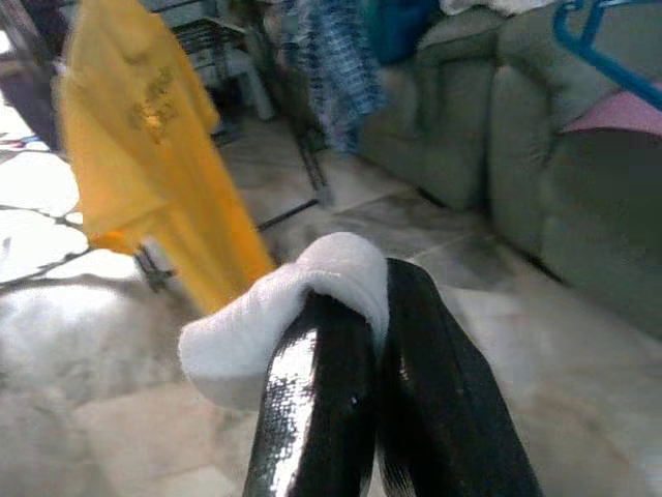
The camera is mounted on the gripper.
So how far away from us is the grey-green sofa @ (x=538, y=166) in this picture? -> 34.1 inches
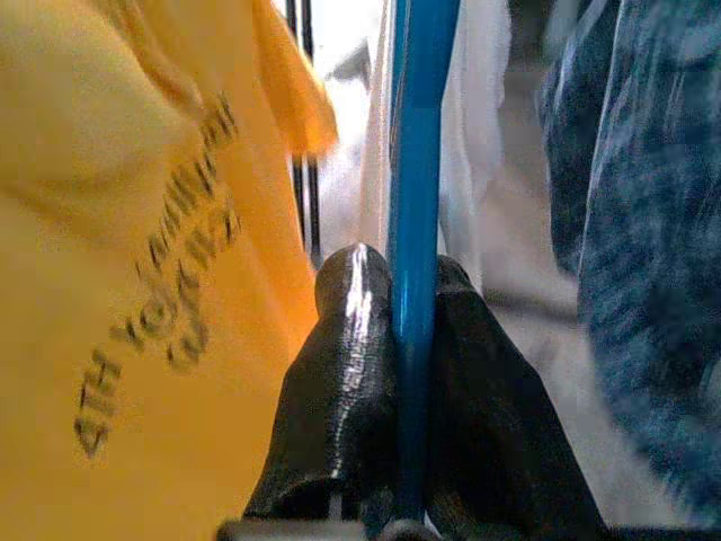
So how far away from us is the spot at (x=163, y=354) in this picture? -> 9.8 inches
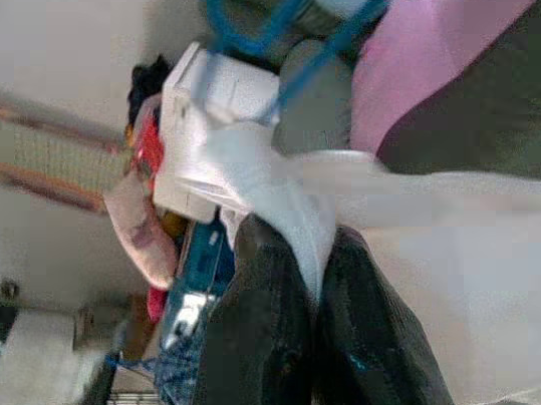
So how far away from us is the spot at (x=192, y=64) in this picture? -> 40.5 inches
